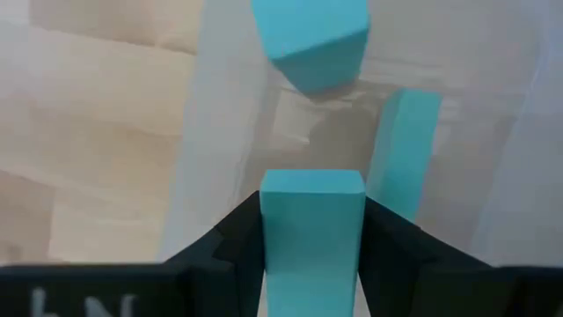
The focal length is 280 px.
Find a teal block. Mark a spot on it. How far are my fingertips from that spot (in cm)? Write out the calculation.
Where the fingertips would meet: at (307, 204), depth: about 10.9 cm
Teal block: at (312, 211), depth: about 8.1 cm
Forward = object depth - fingertip depth = 8.1 - 10.9 = -2.8 cm
Right of the fingertips: about -0.1 cm
Down from the fingertips: about -0.3 cm
Straight-line distance = sqrt(forward^2 + right^2 + down^2) = sqrt((-2.8)^2 + (-0.1)^2 + (-0.3)^2) = 2.8 cm
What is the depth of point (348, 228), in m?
0.081
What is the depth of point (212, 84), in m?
0.148
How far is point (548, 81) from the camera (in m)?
0.116
